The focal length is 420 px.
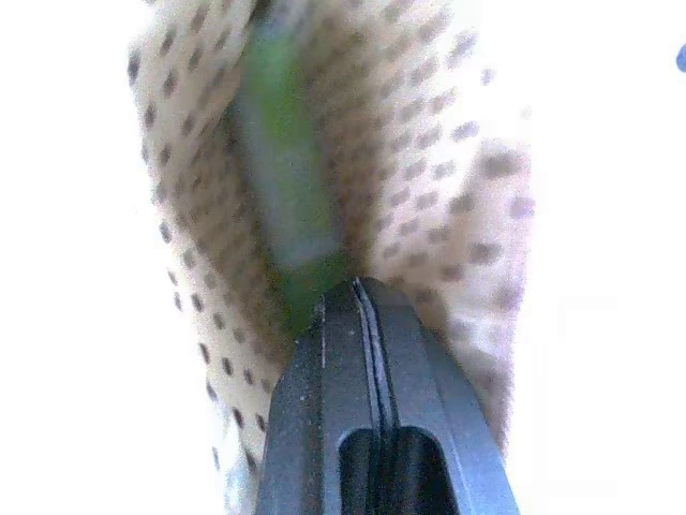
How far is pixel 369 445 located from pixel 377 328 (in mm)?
19

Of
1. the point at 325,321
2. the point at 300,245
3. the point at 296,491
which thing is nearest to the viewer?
the point at 296,491

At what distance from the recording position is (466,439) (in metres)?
0.06

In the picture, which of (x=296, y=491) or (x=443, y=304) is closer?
(x=296, y=491)

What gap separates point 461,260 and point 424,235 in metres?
0.01

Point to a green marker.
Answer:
[285,182]

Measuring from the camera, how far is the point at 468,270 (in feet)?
0.25

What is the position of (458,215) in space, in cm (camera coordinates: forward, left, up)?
(7.7, -2.2, 0.8)

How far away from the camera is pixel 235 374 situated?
0.258 feet

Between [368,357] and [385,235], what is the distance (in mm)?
36

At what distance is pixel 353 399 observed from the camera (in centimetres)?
6.1

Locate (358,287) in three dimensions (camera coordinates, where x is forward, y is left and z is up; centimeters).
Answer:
(8.2, -0.4, -0.6)

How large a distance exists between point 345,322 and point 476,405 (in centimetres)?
2.5

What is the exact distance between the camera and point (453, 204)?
7.8 centimetres

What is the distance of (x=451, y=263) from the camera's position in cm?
7.9

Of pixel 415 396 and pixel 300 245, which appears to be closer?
pixel 415 396

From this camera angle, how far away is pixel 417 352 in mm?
68

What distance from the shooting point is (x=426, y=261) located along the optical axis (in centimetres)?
8.4
